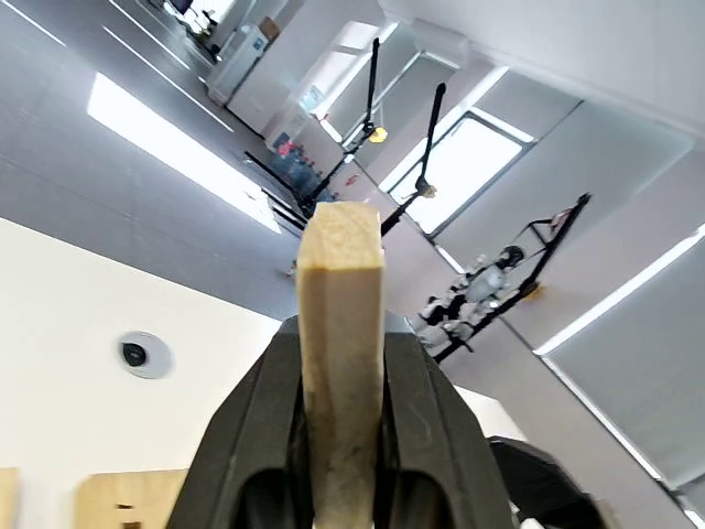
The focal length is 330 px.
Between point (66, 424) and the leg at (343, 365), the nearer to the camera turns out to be the leg at (343, 365).
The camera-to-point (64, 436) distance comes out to 254 millimeters.
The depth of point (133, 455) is 281 millimeters.
